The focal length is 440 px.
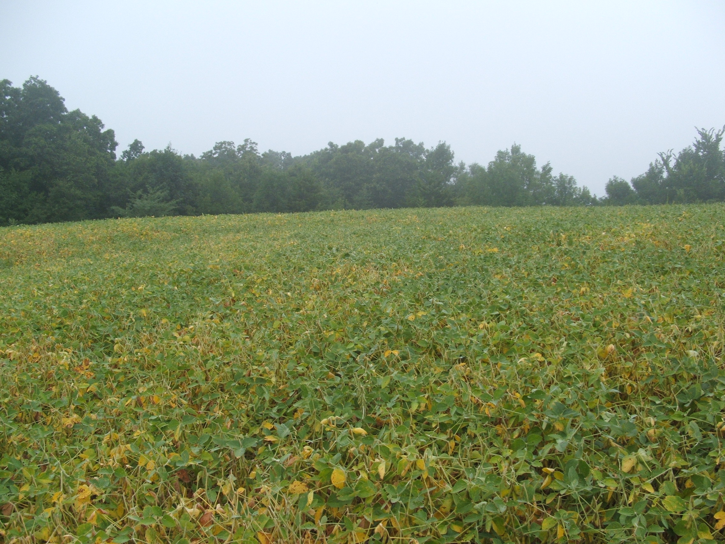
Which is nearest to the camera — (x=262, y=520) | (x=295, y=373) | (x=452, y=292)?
(x=262, y=520)

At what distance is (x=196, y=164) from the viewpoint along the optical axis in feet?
188

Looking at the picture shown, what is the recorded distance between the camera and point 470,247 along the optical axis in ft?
21.6

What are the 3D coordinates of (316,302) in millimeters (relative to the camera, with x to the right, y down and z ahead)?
(-466, 308, 4434)

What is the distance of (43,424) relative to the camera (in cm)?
286

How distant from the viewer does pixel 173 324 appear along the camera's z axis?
4332mm

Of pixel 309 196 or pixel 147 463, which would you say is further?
pixel 309 196

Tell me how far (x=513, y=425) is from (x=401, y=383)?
0.69 meters

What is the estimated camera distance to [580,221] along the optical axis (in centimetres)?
890

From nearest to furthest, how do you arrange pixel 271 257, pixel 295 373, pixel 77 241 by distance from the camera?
pixel 295 373 → pixel 271 257 → pixel 77 241

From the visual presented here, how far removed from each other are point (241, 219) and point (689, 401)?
16321 mm

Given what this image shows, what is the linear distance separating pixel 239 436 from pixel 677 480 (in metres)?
1.99

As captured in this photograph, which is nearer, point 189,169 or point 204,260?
point 204,260

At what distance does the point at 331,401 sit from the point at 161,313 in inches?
115

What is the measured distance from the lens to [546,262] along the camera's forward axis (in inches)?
206

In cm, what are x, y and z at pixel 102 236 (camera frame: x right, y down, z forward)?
(-779, -106, 1314)

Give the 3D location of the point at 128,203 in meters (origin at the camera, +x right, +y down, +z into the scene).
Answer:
(-16.84, -4.92, 31.55)

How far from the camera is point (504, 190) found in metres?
45.7

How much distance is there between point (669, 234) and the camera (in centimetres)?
602

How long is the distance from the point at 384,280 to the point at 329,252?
2323 millimetres

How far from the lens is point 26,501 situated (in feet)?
6.73

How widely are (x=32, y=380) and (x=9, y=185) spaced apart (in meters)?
31.1

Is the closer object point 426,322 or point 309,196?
point 426,322
